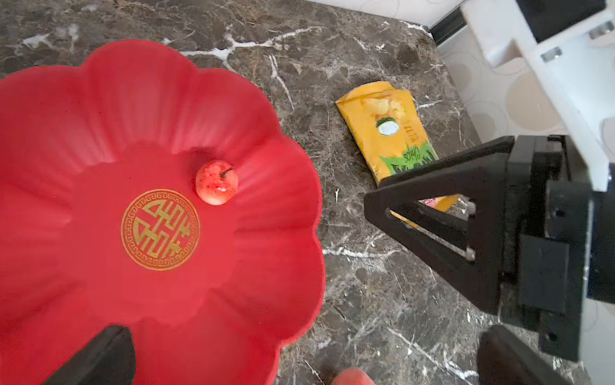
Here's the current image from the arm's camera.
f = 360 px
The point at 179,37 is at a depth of 34.4 cm.
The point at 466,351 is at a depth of 46.2 cm.
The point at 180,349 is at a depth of 25.7 cm.
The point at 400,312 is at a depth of 41.6 cm.
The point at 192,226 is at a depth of 29.9 cm.
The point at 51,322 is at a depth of 21.9 cm.
